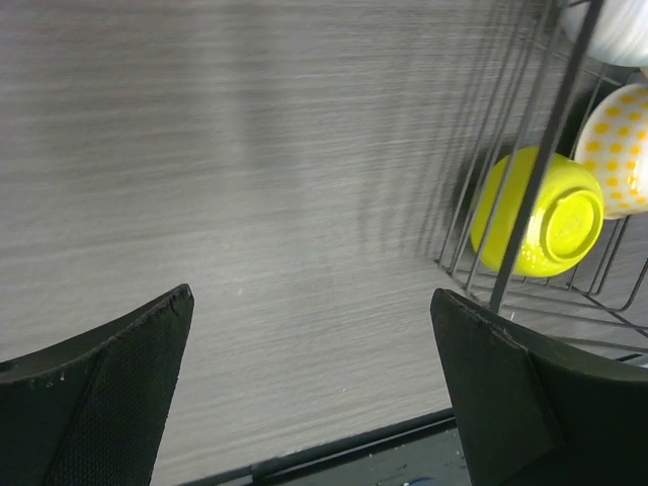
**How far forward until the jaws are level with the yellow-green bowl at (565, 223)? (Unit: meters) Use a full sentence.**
Counting only the direction the gripper points, the yellow-green bowl at (565, 223) is ahead of the jaw tips by 0.123m.

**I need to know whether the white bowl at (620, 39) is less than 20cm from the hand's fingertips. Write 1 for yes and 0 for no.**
0

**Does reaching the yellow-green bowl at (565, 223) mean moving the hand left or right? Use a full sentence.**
With the gripper as reference, the yellow-green bowl at (565, 223) sits to the right.

